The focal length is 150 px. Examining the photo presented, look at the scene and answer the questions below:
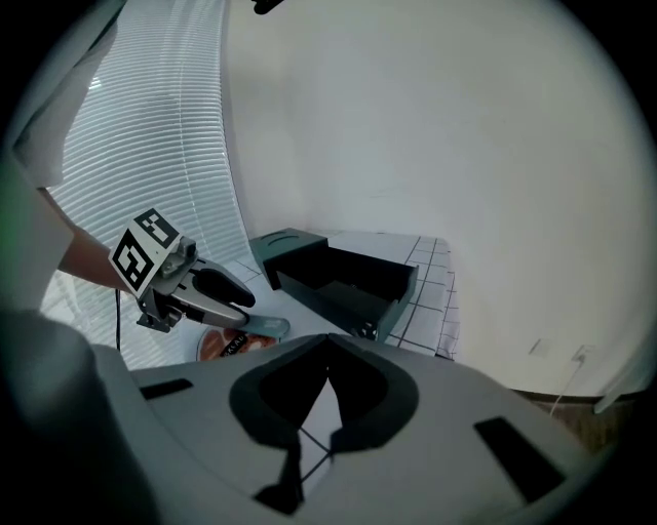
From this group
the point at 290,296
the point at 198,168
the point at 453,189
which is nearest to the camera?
the point at 290,296

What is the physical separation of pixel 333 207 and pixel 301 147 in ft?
1.017

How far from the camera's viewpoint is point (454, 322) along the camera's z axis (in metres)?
0.448

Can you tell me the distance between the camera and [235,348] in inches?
7.15

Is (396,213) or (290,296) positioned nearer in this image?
(290,296)

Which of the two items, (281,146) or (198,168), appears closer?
(198,168)

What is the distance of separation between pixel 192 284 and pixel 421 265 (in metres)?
0.397

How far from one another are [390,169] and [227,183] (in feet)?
1.858

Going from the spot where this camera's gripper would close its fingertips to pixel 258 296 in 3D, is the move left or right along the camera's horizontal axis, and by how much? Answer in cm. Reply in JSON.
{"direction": "left", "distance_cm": 13.5}

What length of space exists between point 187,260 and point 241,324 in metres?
0.116

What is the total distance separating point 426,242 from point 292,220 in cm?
55.8

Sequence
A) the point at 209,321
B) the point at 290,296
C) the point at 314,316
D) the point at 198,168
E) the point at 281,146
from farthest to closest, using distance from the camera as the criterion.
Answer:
the point at 281,146 → the point at 198,168 → the point at 290,296 → the point at 314,316 → the point at 209,321

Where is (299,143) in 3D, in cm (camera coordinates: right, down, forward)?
(-13.0, -51.6, 57.7)

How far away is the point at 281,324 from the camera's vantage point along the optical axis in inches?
7.60

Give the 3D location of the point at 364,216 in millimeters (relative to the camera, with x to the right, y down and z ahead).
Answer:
(130, -160, 544)

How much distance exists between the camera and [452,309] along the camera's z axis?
0.440m

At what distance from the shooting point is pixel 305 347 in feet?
0.291

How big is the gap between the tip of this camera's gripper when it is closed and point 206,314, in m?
0.146

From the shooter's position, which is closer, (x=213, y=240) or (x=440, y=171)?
(x=440, y=171)

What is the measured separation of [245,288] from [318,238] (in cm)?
18.6

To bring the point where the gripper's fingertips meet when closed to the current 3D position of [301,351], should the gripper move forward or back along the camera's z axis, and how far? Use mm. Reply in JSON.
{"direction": "back", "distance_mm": 24}

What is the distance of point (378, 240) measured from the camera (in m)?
0.468

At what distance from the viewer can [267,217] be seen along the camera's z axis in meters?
0.609

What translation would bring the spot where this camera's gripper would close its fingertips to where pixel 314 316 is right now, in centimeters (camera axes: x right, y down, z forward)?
(-1.5, 3.0, 11.8)

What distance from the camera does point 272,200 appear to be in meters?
0.609

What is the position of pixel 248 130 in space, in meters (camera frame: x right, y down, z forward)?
(-0.314, -0.512, 0.462)

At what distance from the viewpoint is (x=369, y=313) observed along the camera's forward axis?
241mm
